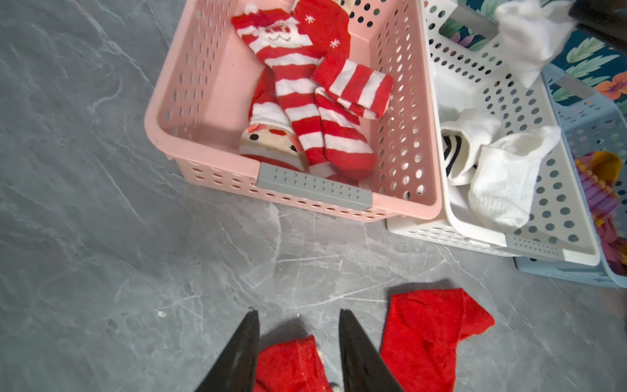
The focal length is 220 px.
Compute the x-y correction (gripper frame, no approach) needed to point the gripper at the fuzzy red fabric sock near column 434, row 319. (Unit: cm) 13.2 to the right and 11.3 down
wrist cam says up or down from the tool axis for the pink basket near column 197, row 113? up
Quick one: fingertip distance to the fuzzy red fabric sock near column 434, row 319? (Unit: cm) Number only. 19.2
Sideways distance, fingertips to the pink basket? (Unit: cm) 9.3 to the left
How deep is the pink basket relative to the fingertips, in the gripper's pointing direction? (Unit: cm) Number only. 14.0
